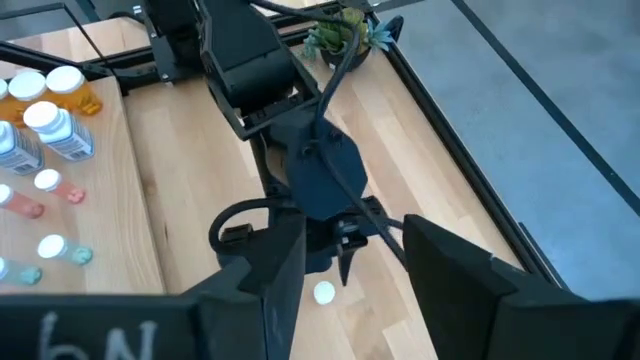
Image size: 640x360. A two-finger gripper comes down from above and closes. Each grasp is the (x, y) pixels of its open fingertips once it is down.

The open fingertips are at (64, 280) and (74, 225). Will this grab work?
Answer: Yes

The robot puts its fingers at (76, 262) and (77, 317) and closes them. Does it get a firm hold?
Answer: No

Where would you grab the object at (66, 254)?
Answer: [[53, 271], [80, 233]]

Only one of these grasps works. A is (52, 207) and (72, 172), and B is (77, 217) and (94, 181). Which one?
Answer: A

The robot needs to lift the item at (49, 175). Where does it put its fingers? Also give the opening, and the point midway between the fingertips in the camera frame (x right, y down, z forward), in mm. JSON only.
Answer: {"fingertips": [[46, 203], [76, 175]], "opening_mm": 47, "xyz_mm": [-337, 14, 415]}

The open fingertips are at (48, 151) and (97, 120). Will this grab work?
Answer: No

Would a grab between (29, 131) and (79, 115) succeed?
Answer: Yes

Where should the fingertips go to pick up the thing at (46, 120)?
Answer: [[32, 143], [81, 112]]

